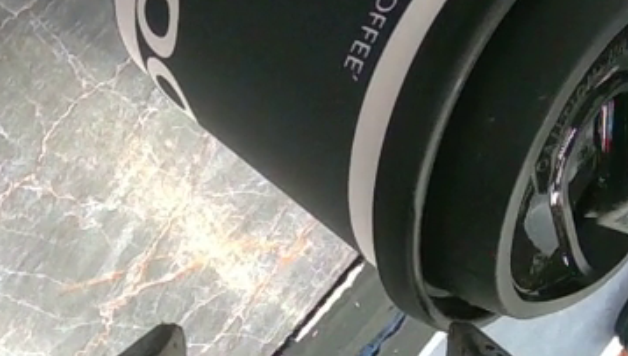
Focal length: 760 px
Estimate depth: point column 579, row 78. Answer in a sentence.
The camera is separated from point column 579, row 78 by 4.7 in.
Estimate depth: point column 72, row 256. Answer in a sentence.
The camera is separated from point column 72, row 256 by 8.8 in.
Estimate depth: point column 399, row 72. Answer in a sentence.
The camera is separated from point column 399, row 72 by 4.9 in.
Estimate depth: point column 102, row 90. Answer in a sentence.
The camera is separated from point column 102, row 90 by 8.2 in.
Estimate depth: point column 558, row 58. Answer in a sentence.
The camera is separated from point column 558, row 58 by 4.6 in.
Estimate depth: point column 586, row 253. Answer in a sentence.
The camera is separated from point column 586, row 253 by 5.8 in.
